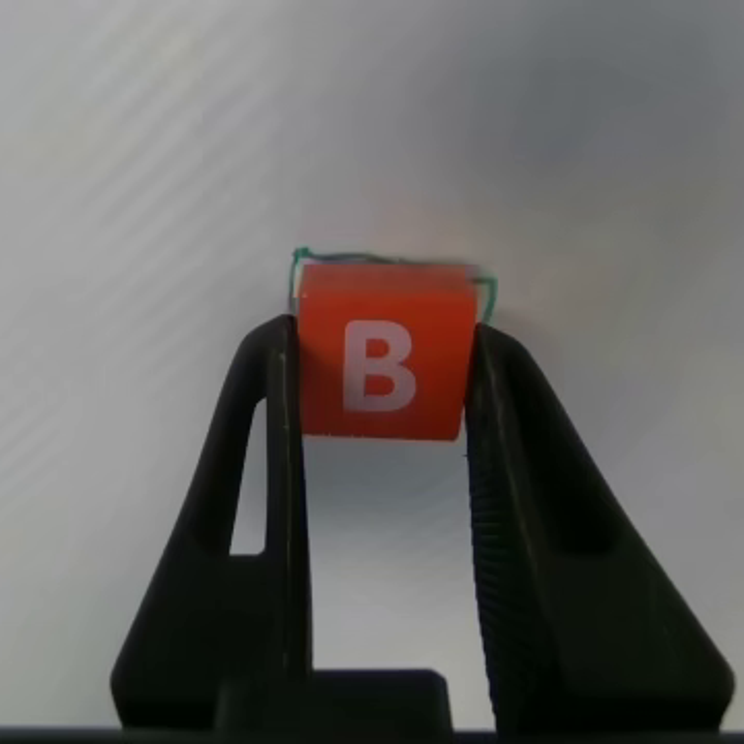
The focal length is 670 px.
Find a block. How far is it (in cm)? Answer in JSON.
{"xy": [385, 317], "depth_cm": 11.3}
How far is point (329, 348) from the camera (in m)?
0.116
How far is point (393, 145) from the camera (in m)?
0.119
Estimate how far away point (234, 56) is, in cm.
11.3
